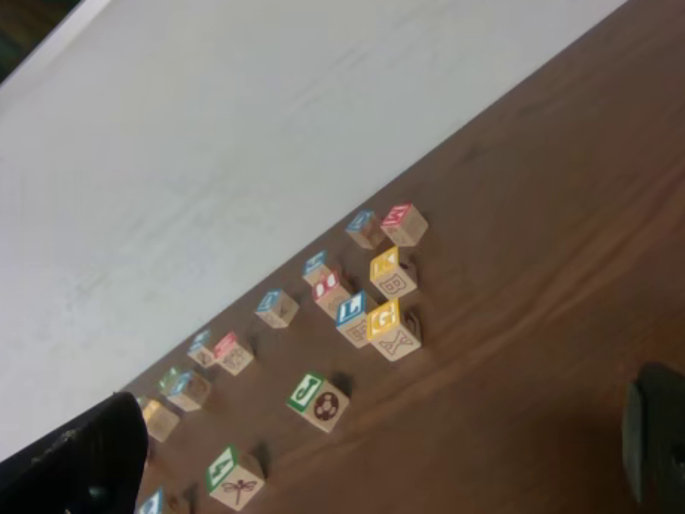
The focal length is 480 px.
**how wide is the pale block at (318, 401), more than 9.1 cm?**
No.

